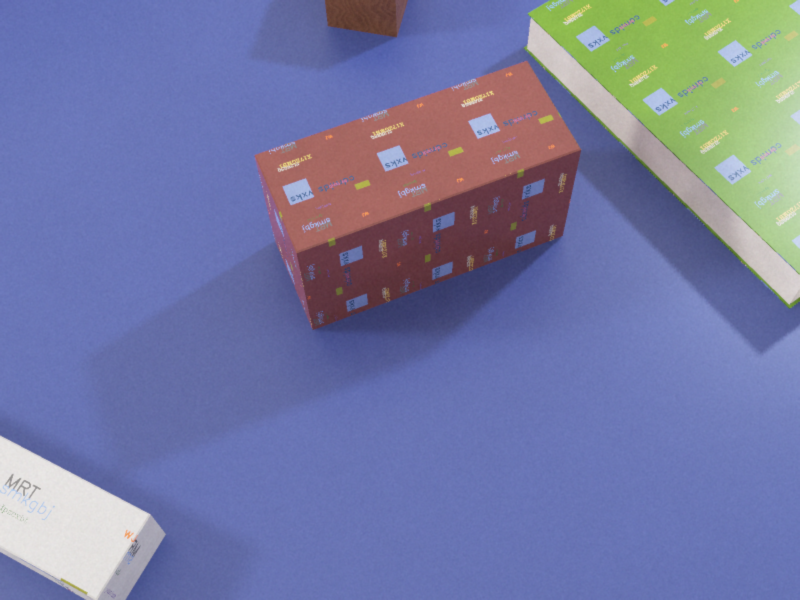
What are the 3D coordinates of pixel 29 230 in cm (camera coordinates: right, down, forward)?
(-23.0, -4.3, 67.2)

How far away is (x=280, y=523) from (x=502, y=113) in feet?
0.83

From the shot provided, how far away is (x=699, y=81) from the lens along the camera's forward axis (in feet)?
2.21

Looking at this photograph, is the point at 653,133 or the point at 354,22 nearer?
the point at 653,133

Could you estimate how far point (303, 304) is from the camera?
631 mm

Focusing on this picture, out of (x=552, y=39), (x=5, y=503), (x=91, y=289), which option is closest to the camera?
(x=5, y=503)

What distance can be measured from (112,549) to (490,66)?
0.39m

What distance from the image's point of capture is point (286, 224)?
56.3 cm

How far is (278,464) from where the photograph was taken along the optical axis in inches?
23.53

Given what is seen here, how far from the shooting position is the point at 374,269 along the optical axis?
603mm

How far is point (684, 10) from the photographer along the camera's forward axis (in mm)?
700

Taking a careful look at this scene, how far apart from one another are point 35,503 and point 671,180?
413 millimetres

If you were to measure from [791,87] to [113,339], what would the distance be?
44.0 cm

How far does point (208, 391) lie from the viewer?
0.62 meters

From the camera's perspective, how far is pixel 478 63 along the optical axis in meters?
0.73

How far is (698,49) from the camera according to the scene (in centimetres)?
68.4

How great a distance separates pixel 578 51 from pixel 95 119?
31.7 cm

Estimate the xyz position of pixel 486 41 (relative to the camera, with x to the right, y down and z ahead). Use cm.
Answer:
(5.9, -17.6, 73.5)

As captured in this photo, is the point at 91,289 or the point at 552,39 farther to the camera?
the point at 552,39

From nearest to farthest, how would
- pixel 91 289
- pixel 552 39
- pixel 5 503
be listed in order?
1. pixel 5 503
2. pixel 91 289
3. pixel 552 39

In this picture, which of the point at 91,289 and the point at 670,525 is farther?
the point at 91,289

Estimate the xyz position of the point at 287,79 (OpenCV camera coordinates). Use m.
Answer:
(-0.075, -0.147, 0.723)

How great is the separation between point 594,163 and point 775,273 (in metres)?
0.13
